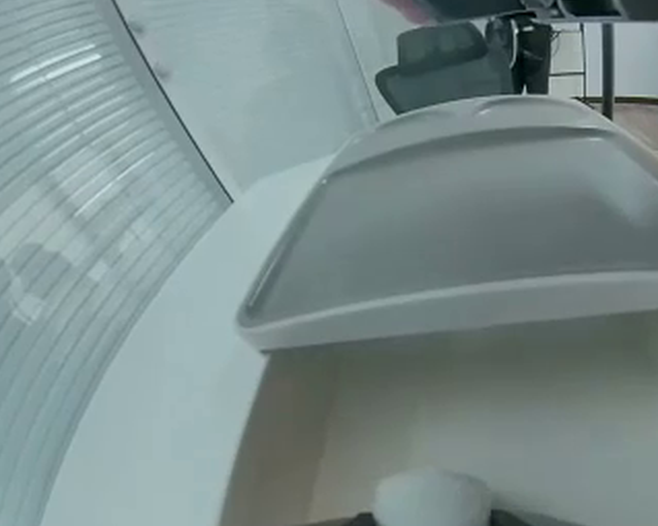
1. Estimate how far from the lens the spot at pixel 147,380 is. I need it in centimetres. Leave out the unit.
30.7
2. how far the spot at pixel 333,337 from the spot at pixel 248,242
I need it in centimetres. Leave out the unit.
35.3
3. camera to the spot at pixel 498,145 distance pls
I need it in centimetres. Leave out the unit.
17.2
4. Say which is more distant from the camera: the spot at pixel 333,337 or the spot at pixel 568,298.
spot at pixel 333,337
